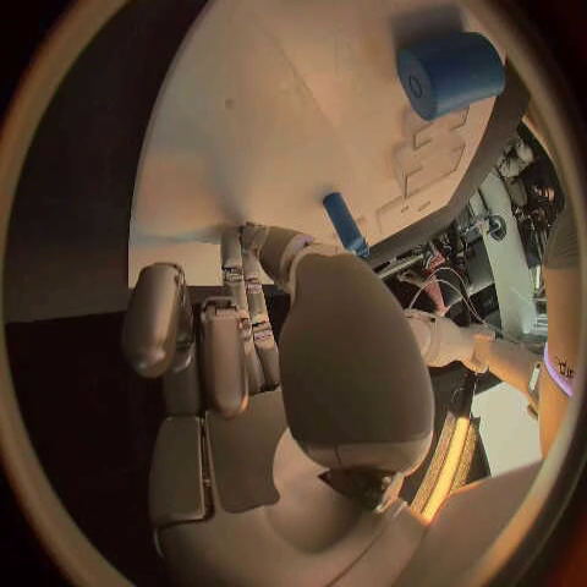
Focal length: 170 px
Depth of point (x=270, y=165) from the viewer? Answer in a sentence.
By my estimate, point (x=270, y=165) is 9.3 cm from the camera.

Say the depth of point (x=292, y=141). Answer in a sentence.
Measured from the camera, point (x=292, y=141) is 8.2 cm away.

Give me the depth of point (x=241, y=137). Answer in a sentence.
Point (x=241, y=137) appears at a camera distance of 6.9 cm.

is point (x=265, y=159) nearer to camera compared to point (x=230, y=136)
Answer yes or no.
no

